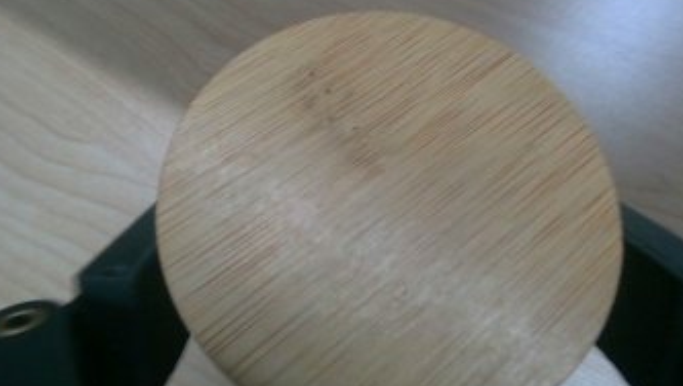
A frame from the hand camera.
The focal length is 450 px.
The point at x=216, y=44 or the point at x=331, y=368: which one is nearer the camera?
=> The point at x=331, y=368 is closer to the camera.
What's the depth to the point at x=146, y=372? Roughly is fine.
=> Somewhere near 7 cm.
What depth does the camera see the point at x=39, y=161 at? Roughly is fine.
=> It's roughly 15 cm from the lens.
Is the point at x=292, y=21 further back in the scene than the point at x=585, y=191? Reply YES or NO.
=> YES
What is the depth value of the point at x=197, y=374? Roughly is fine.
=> Around 13 cm.
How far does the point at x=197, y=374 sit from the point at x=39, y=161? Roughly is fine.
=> Straight line: 9 cm.
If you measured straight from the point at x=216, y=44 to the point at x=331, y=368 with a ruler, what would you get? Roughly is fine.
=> That's roughly 15 cm.
